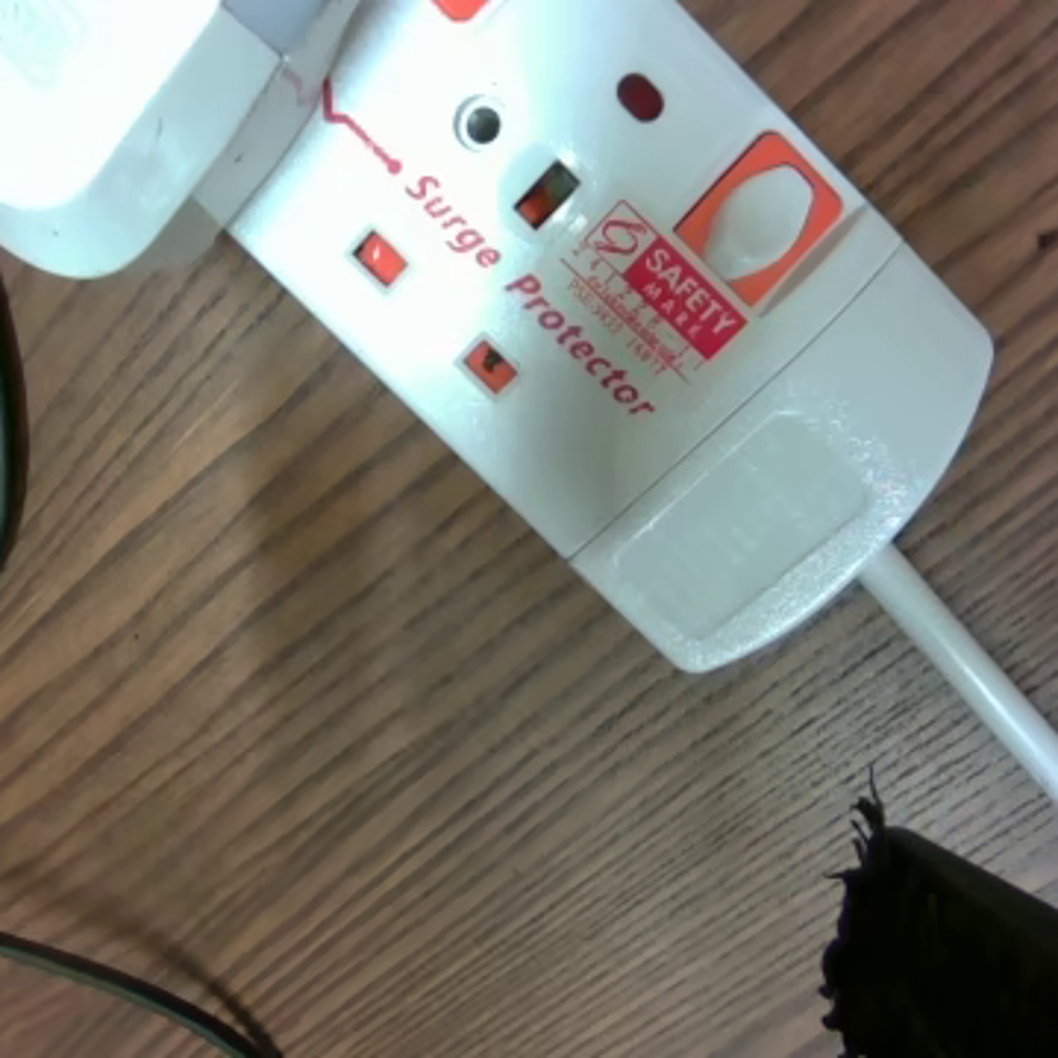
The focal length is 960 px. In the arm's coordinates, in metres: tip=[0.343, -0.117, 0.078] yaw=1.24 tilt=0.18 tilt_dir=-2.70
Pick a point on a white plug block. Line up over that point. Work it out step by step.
White plug block: at (51, 119)
Going straight down, the gripper lands at: (456, 578)
Gap right in the image ≈ -0.043 m
Gap up in the image ≈ 0.073 m
Image right, in the arm's axes = (cos(yaw), sin(yaw)) = (cos(1.24), sin(1.24)) = (0.325, 0.946)
Image up, in the arm's axes = (-sin(yaw), cos(yaw)) = (-0.946, 0.325)
Move = gap right · image right + gap up · image up = -0.043 · (0.325, 0.946) + 0.073 · (-0.946, 0.325) = (-0.083, -0.017) m
New position = tip + move = (0.343, -0.117) + (-0.083, -0.017) = (0.260, -0.134) m
Distance to move = √((-0.083)² + (-0.017)²) = 0.085 m
Already lined up (within 0.02 m)? 0.085 ≥ 0.02, so no
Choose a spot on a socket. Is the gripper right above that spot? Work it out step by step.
Socket: at (642, 295)
Going straight down, the gripper lands at: (456, 578)
Gap right in the image ≈ 0.026 m
Gap up in the image ≈ 0.052 m
Image right, in the arm's axes = (cos(yaw), sin(yaw)) = (cos(1.24), sin(1.24)) = (0.325, 0.946)
Image up, in the arm's axes = (-sin(yaw), cos(yaw)) = (-0.946, 0.325)
Move = gap right · image right + gap up · image up = 0.026 · (0.325, 0.946) + 0.052 · (-0.946, 0.325) = (-0.041, 0.041) m
New position = tip + move = (0.343, -0.117) + (-0.041, 0.041) = (0.302, -0.076) m
Distance to move = √((-0.041)² + 0.041²) = 0.058 m
Lined up (within 0.02 m)? 0.058 ≥ 0.02, so no
